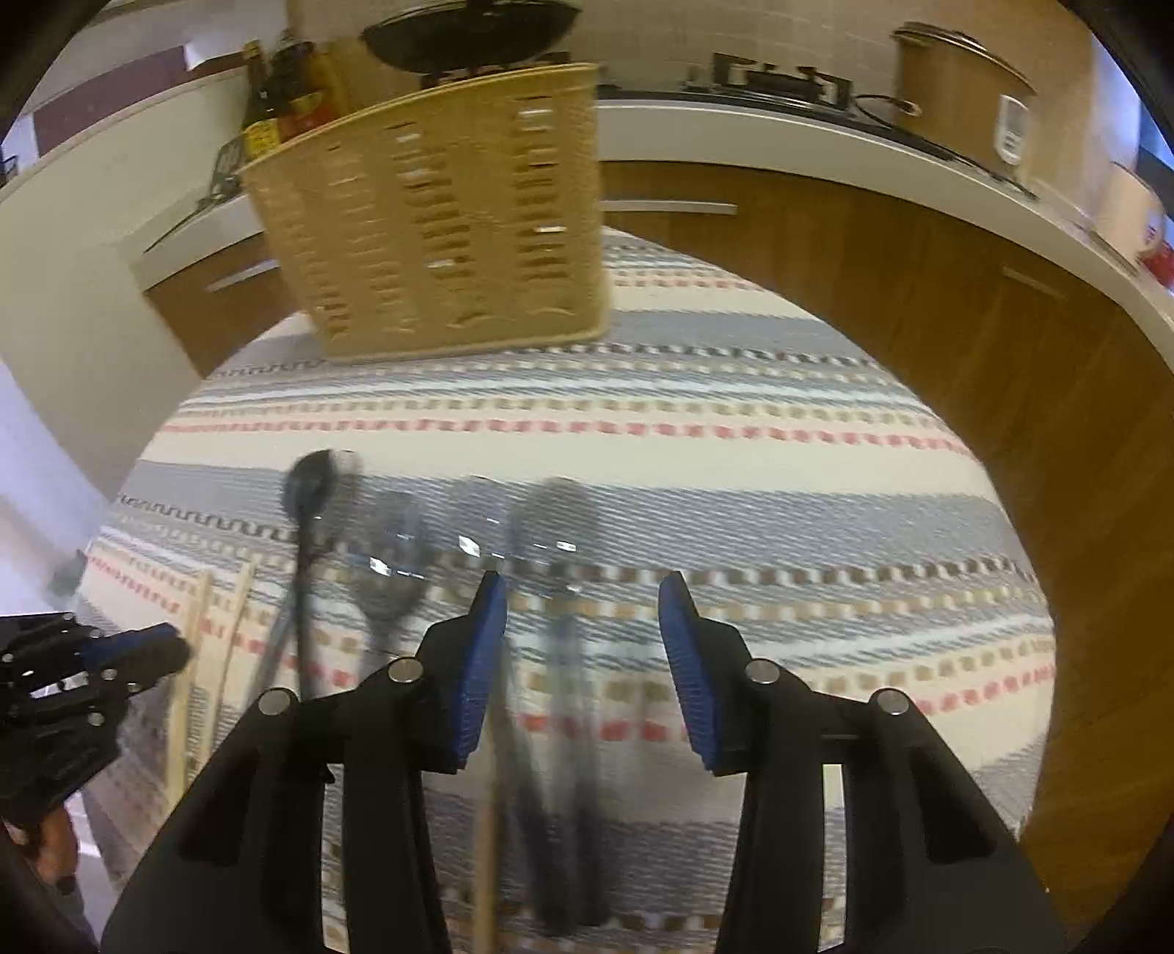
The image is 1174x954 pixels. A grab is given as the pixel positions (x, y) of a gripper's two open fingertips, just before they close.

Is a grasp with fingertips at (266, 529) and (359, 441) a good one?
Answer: No

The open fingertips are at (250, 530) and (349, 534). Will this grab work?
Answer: No

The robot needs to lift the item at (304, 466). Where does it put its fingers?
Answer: [[266, 487], [364, 482]]

